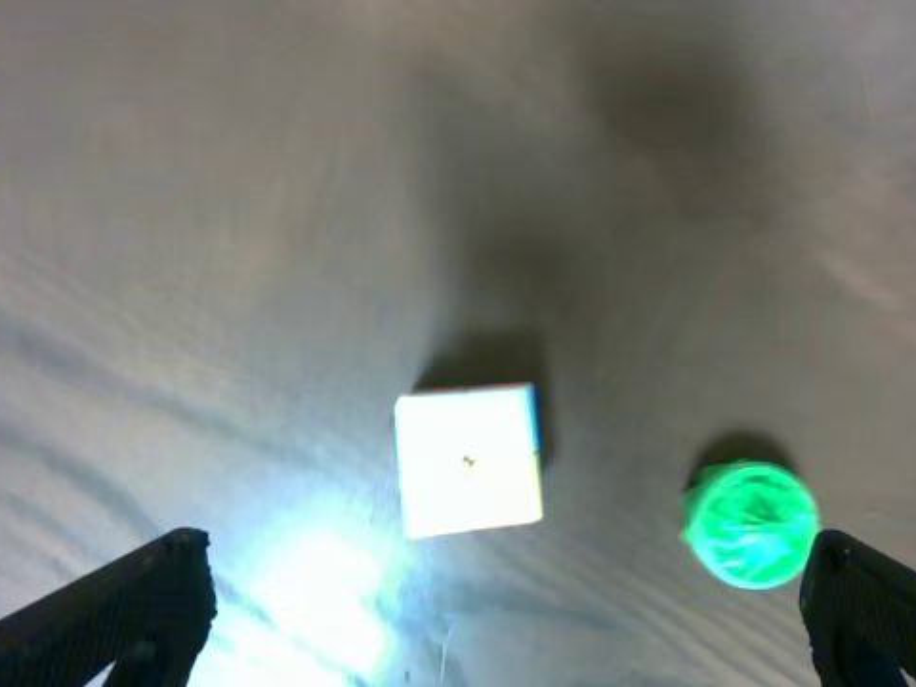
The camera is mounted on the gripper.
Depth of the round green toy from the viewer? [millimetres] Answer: 259
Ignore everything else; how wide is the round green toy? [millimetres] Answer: 55
